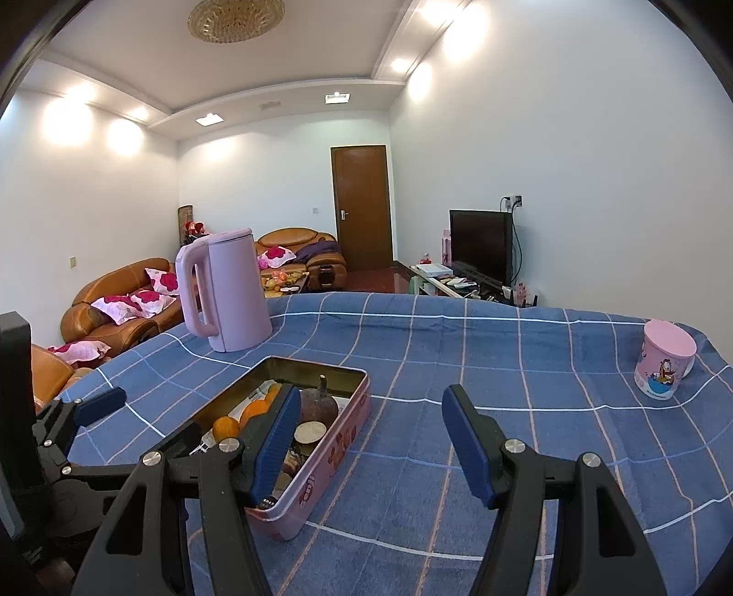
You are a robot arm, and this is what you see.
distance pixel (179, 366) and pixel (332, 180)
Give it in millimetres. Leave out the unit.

4167

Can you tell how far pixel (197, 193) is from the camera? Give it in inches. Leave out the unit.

141.7

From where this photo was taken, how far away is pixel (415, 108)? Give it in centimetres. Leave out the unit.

265.1

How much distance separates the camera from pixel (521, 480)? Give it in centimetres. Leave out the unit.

5.9

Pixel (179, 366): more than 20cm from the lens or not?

Yes.

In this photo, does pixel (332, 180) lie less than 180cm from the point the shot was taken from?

No.

